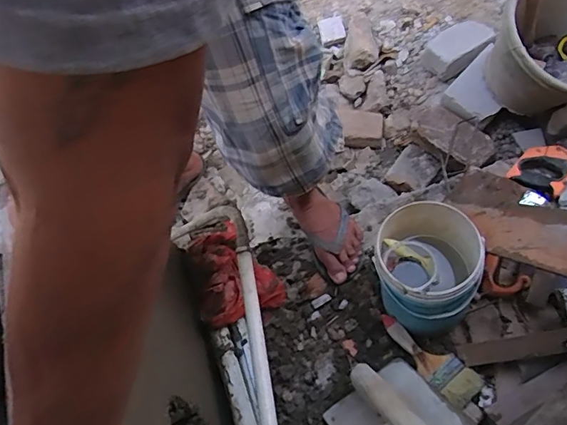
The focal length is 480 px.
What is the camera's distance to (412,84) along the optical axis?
3.903ft

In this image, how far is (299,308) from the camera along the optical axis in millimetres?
953

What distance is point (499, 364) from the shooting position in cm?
82.4

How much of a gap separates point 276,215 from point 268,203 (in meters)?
0.036

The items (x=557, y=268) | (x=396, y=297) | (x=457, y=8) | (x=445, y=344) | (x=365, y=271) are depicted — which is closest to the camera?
(x=557, y=268)

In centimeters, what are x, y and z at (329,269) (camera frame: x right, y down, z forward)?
(9.5, 11.5, 96.9)

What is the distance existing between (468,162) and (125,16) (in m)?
0.975

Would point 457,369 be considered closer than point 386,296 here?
Yes

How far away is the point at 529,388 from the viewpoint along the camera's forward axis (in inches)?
31.36

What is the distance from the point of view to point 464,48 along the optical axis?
1.123m

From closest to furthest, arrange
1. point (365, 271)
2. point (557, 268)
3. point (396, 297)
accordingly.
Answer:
1. point (557, 268)
2. point (396, 297)
3. point (365, 271)

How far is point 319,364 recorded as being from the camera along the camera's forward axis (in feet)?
2.909

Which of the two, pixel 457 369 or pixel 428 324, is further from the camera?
pixel 428 324

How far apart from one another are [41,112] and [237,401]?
2.218ft

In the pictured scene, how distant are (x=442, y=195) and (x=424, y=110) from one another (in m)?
0.279

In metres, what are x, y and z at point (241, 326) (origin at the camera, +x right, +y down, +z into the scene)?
(-0.069, 0.196, 0.865)

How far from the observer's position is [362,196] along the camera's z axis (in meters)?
1.105

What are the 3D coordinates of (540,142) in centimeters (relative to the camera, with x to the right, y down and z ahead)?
(62.0, -16.7, 107.4)

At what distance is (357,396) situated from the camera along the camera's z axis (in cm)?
83.3

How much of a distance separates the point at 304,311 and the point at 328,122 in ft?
1.439

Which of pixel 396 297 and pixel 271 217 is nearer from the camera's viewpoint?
pixel 396 297

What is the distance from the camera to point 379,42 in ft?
4.117
